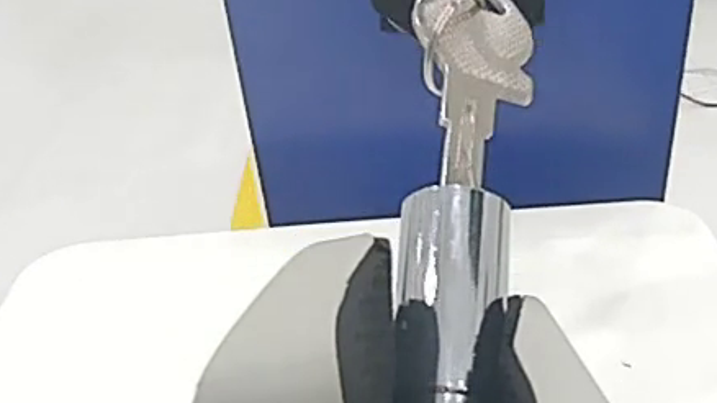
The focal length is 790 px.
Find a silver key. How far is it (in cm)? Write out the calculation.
Pixel: (473, 33)
Opposite edges: (424, 77), (529, 58)
Apparent span = √((529 - 424)² + (77 - 58)²) = 107 px
True span ≈ 2.0 cm
Depth = focal length × true span / apparent span = 790 × 2.0 / 107 = 14.8 cm
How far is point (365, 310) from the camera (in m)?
0.115
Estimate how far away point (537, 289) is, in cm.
62.4
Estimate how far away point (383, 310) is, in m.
0.120
